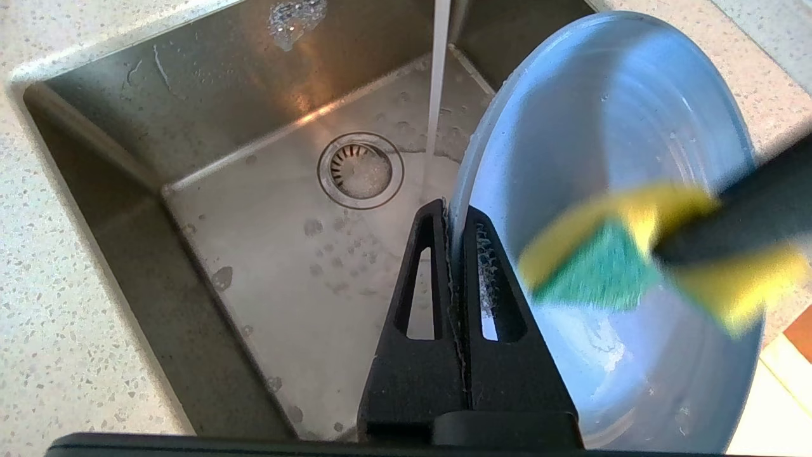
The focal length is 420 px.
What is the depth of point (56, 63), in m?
0.319
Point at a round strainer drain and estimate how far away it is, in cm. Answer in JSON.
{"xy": [359, 162], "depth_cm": 55.2}
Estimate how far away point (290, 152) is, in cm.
54.1
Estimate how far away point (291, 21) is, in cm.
41.3
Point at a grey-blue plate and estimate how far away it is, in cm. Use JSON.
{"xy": [613, 116], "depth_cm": 19.0}
